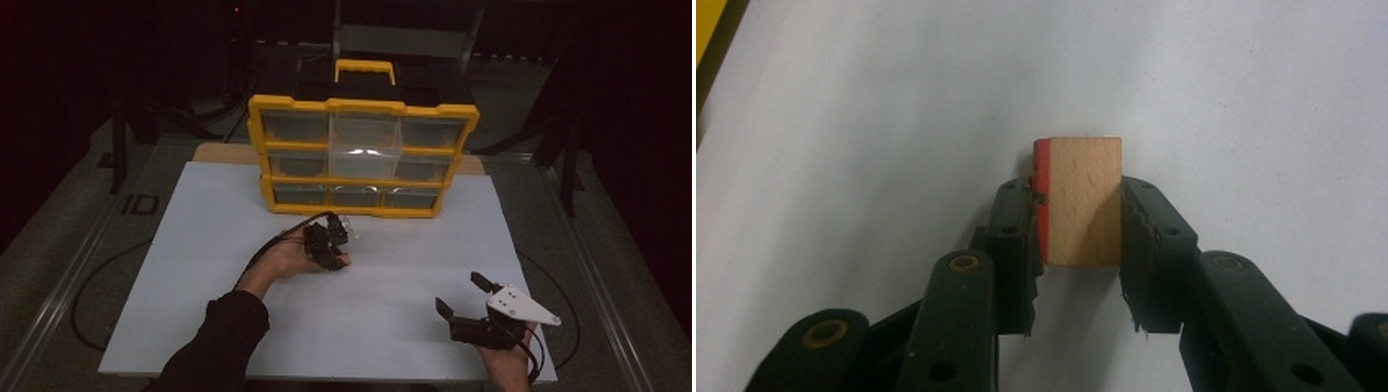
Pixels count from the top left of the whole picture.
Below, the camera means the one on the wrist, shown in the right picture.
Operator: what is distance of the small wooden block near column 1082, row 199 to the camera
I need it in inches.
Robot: 3.4 in
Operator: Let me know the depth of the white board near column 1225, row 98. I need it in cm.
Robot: 11.5 cm
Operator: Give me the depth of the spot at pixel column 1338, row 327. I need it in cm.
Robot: 10.8 cm
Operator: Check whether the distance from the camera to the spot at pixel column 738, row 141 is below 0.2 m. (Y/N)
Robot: Y
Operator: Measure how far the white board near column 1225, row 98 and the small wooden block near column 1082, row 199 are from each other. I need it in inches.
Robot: 2.6 in
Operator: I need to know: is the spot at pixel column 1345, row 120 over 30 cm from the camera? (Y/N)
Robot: N
